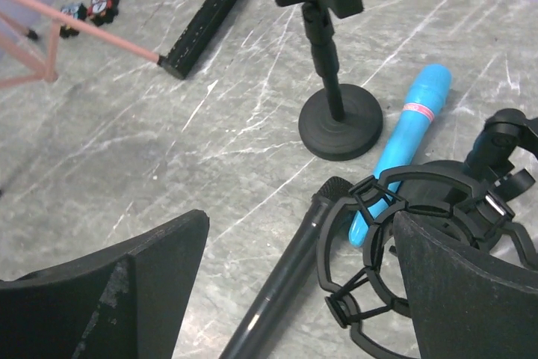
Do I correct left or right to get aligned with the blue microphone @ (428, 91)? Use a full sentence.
For alignment with the blue microphone @ (428, 91), the direction of travel is right.

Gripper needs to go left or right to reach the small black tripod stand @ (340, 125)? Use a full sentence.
The side of the gripper that the small black tripod stand @ (340, 125) is on is the right.

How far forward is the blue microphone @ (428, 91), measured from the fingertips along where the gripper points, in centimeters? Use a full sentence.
Along the tool axis, the blue microphone @ (428, 91) sits beyond the tool tip by 23.7 cm.

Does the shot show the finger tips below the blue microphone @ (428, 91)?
Yes.

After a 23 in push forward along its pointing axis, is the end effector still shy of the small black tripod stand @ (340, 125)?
no

